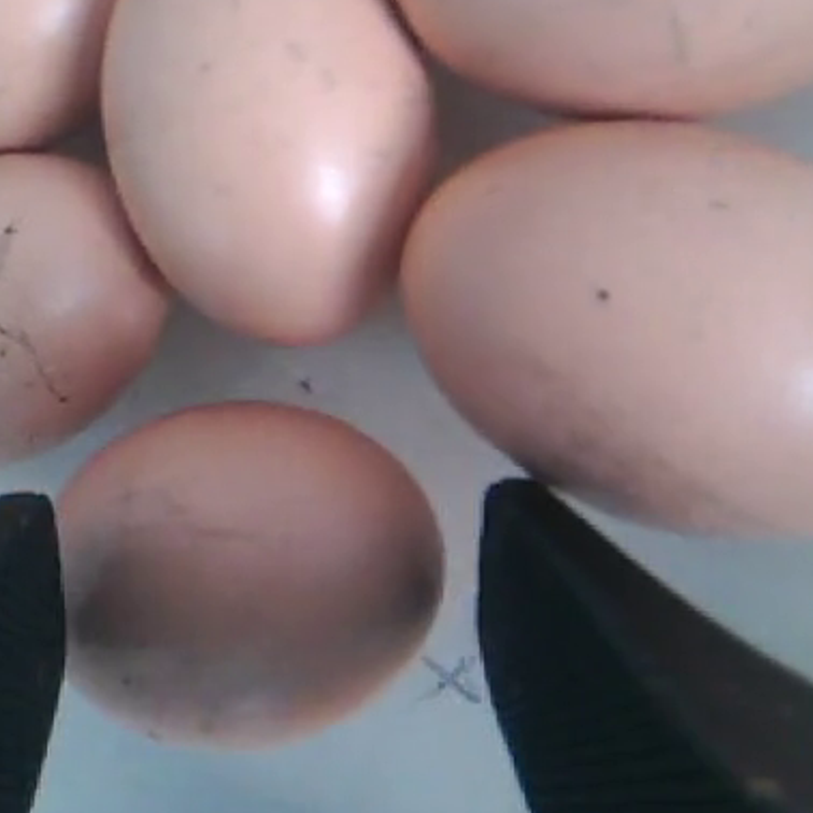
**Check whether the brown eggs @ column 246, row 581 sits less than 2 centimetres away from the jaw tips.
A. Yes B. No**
A. Yes

